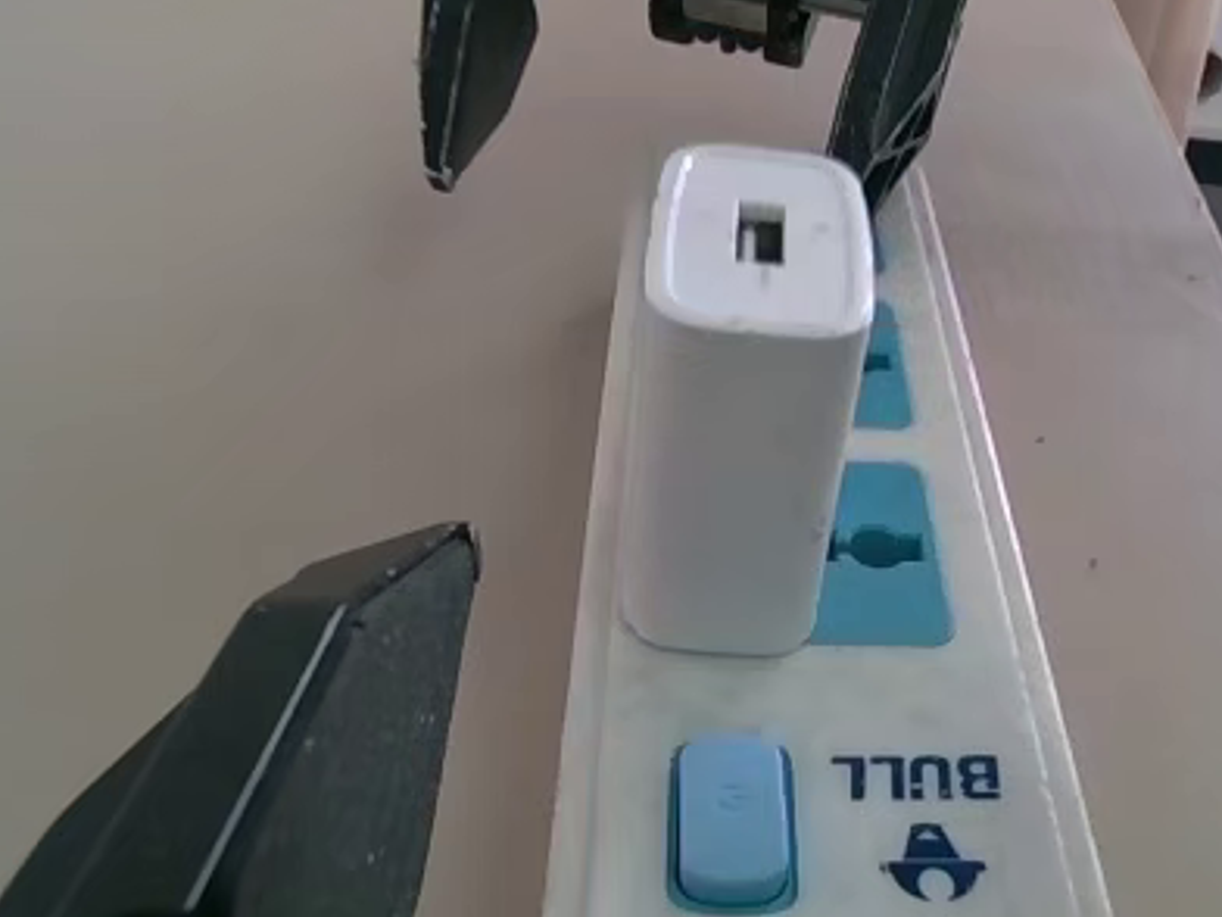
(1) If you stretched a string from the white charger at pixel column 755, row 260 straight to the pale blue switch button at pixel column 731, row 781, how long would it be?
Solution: Around 0.054 metres.
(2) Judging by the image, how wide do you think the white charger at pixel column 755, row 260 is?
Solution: 0.021 metres
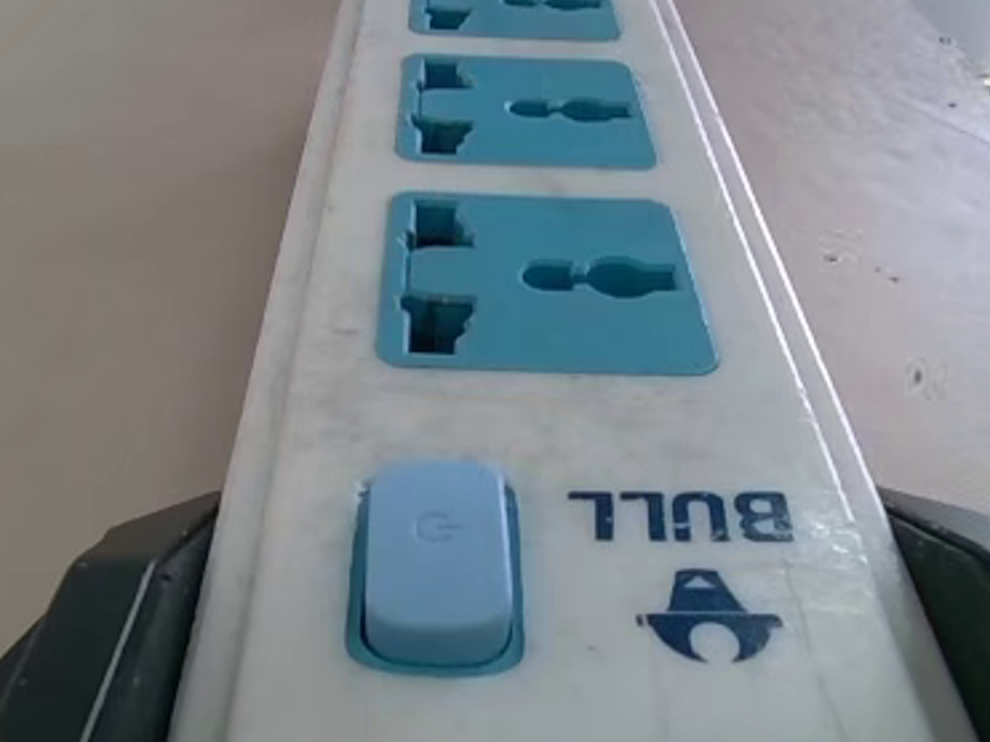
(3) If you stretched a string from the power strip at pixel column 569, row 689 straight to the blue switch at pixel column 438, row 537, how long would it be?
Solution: Around 0.015 metres.
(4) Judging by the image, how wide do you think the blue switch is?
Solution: 0.012 metres
